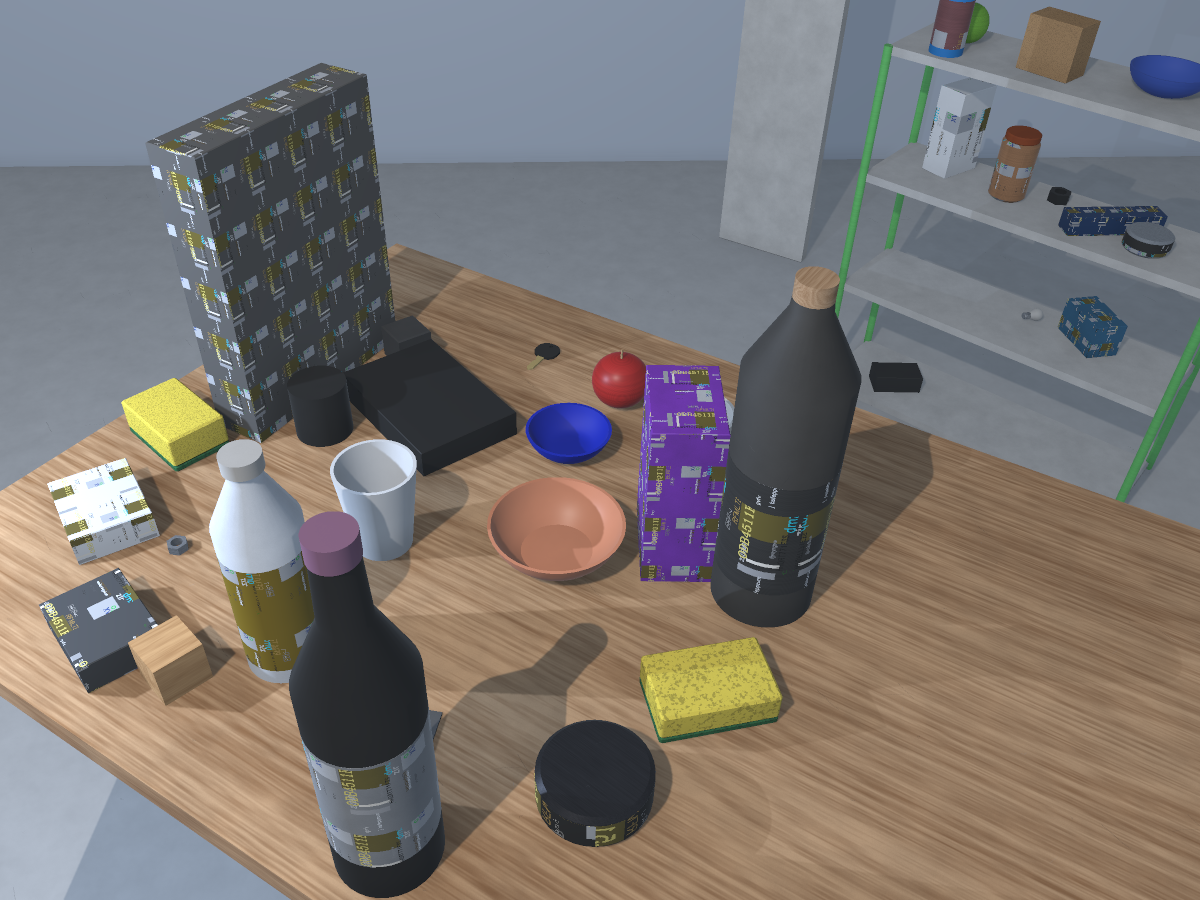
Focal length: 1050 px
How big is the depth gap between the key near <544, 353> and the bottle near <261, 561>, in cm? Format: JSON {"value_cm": 43.6}
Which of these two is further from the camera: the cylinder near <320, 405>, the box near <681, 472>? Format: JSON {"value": "cylinder"}
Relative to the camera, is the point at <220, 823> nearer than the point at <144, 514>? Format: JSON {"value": true}
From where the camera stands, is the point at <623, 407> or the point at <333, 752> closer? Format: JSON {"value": "point at <333, 752>"}
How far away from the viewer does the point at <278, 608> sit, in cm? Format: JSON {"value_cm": 77.5}
